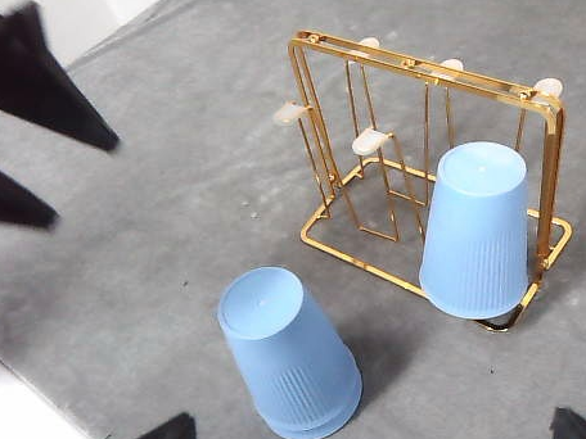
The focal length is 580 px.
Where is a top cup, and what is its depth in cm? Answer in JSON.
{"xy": [473, 230], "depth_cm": 37.6}
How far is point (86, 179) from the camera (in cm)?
68.4
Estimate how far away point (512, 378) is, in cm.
43.9
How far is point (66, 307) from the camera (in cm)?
56.7
